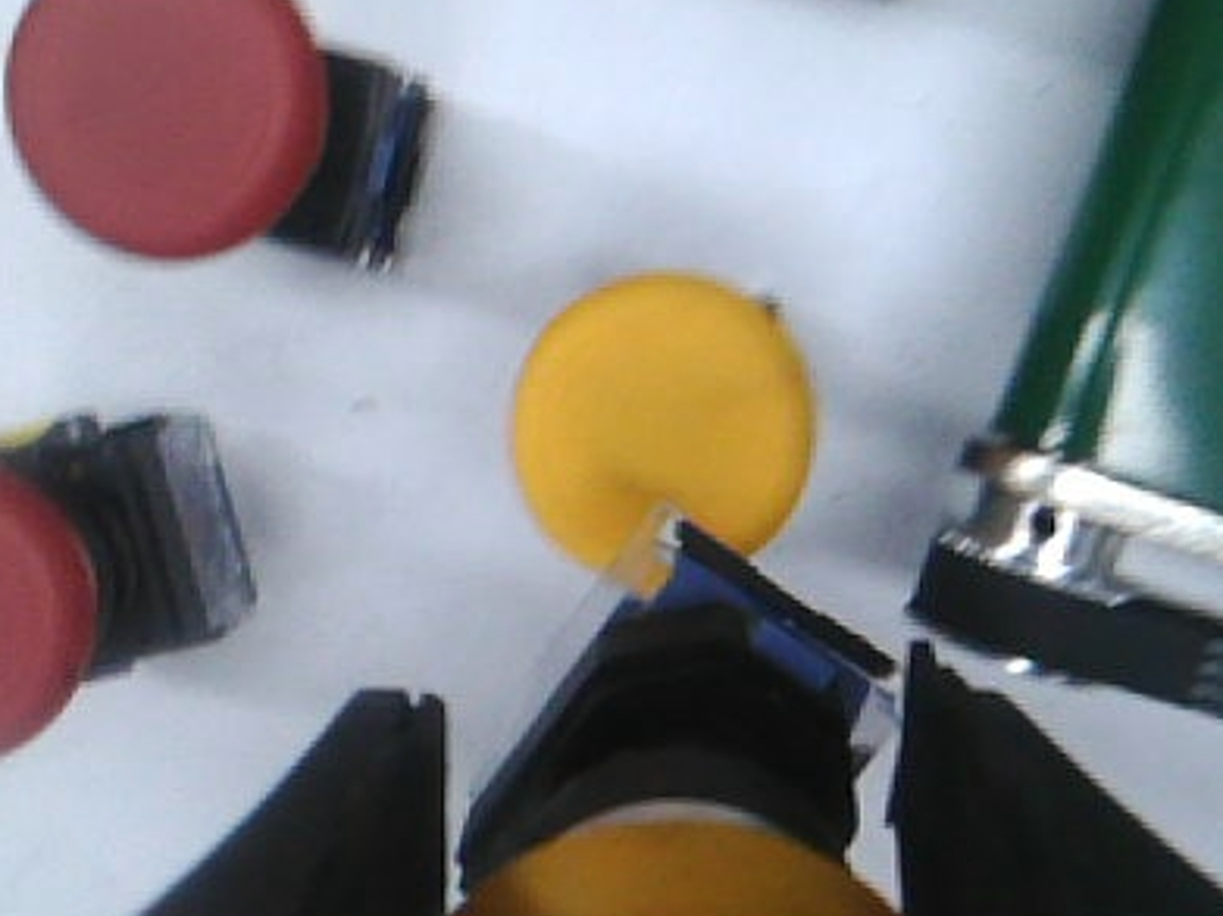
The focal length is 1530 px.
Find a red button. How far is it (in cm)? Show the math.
Position in the image: (161, 73)
Opposite edges: (26, 164), (306, 24)
Size in pixels = √((306 - 26)² + (164 - 24)²) = 313 px
Real size ≈ 3.8 cm
Distance = focal length × real size / size in pixels = 1530 × 3.8 / 313 = 18.6 cm
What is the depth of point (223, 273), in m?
0.263
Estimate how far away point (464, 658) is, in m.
0.267
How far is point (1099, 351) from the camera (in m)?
0.190
